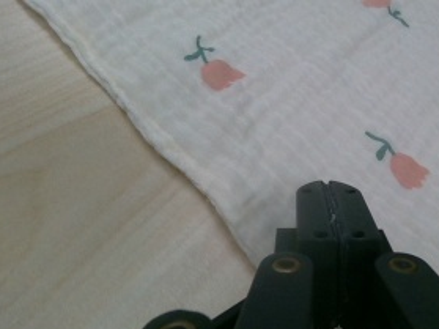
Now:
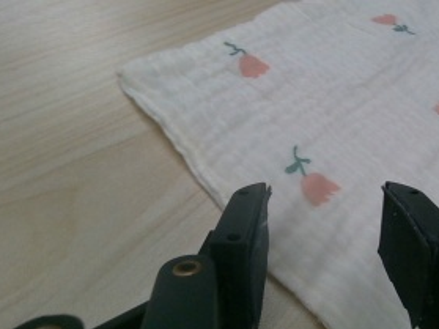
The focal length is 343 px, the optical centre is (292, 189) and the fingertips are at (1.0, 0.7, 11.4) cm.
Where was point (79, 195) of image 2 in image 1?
[44, 178]
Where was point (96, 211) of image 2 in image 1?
[66, 195]
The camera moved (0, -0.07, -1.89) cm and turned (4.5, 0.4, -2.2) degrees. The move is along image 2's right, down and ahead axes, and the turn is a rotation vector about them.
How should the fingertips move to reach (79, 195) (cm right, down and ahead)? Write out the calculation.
In image 1: (44, 178)
Lens distortion: small
With the camera's turn undone = (44, 178) rotated by (-4.5, -0.4, 2.2) degrees = (41, 195)
Shift in x = 41 - 79 = -38 px
Pixels from centre = 41 - 292 = -251 px
Depth = (focal length * move right - pixels from centre * move ahead) / shift = (343 * 0 - (-251) * (-1.89)) / (-38) = (0 - 474.39) / (-38) = -474.39 / (-38) = 12.5 cm
Right of the camera ≈ -7.9 cm
Down from the camera ≈ 0.3 cm
Offset = (right, down, depth) - fingertips = (-7.9, 0.3, 12.5) - (1.0, 0.7, 11.4) = (-8.9, -0.4, 1.1) cm
Between the fingers? no
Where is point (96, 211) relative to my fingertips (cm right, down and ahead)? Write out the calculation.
In image 1: (66, 195)
Lens distortion: small
With the camera's turn undone = (66, 195) rotated by (-4.5, -0.4, 2.2) degrees = (61, 213)
Shift in x = 61 - 96 = -35 px
Pixels from centre = 61 - 292 = -231 px
Depth = (focal length * move right - pixels from centre * move ahead) / shift = (343 * 0 - (-231) * (-1.89)) / (-35) = (0 - 436.59) / (-35) = -436.59 / (-35) = 12.5 cm
Right of the camera = (x - centre x) * depth / focal length = (96 - 292) * 12.5 / 343 = -7.1 cm
Down from the camera = (y - centre y) * depth / focal length = (211 - 189) * 12.5 / 343 = 0.8 cm
Offset = (right, down, depth) - fingertips = (-7.1, 0.8, 12.5) - (1.0, 0.7, 11.4) = (-8.1, 0.1, 1.1) cm
Between the fingers? no
